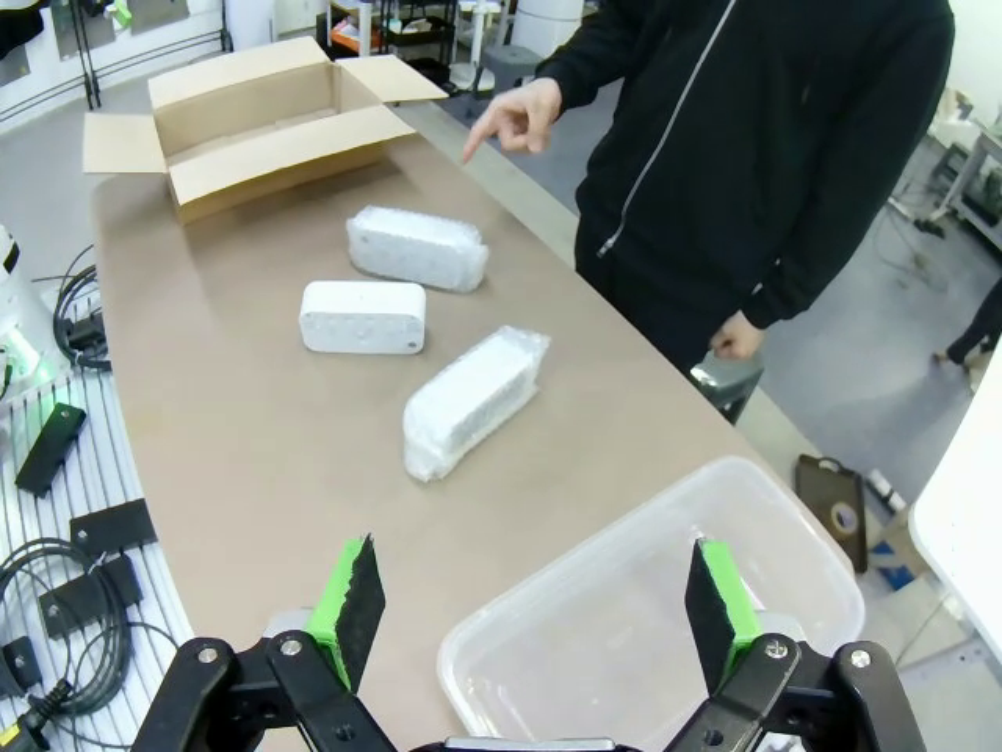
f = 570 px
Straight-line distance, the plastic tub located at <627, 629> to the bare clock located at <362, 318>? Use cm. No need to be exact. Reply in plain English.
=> The actual distance between the plastic tub located at <627, 629> and the bare clock located at <362, 318> is close to 40 centimeters.
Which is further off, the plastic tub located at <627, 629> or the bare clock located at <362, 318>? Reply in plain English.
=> For the plastic tub located at <627, 629> versus the bare clock located at <362, 318>, the deeper object is the bare clock.
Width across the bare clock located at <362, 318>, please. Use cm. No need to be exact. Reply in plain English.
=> The span of the bare clock located at <362, 318> from edge to edge is 8 centimeters.
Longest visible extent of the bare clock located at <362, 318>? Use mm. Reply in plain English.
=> The estimated length of the bare clock located at <362, 318> is 135 millimeters.
